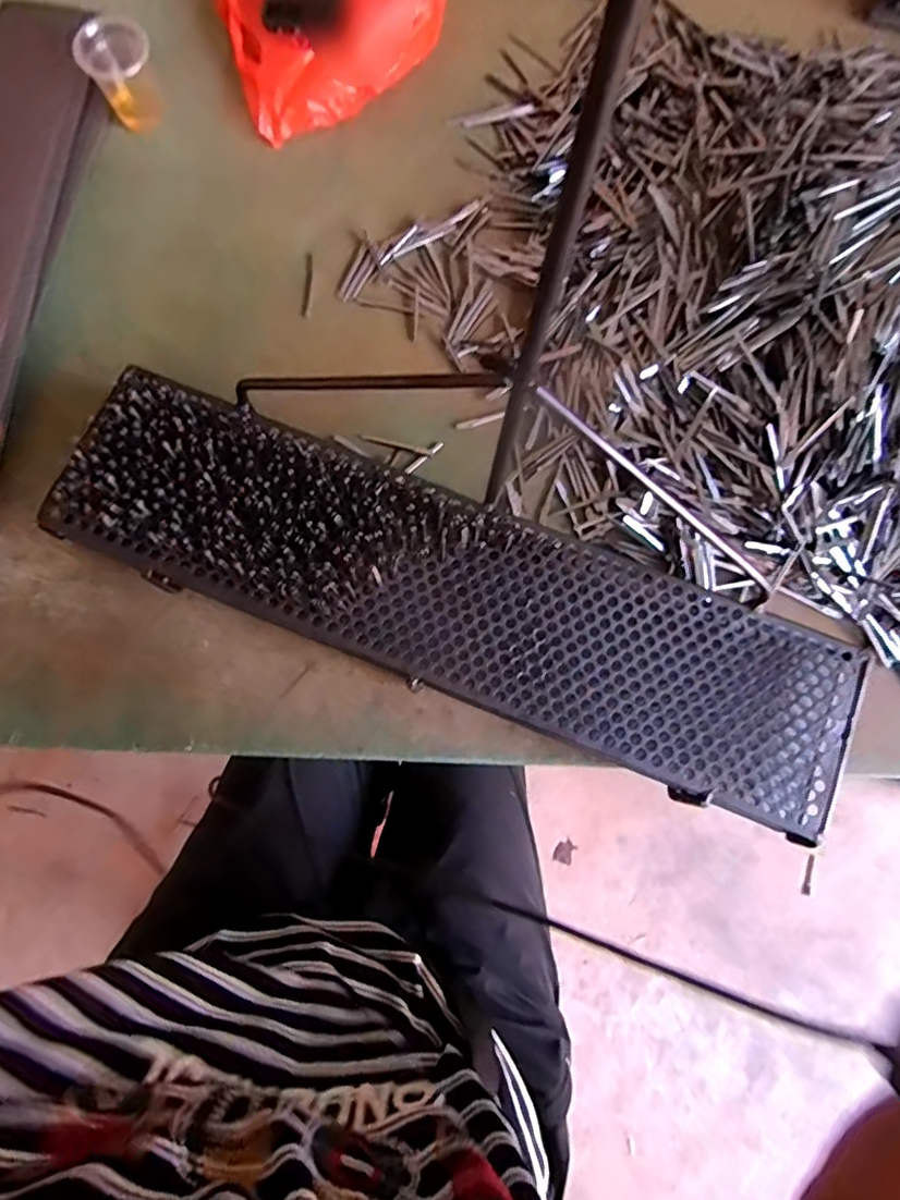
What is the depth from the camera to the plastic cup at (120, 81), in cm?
57.1
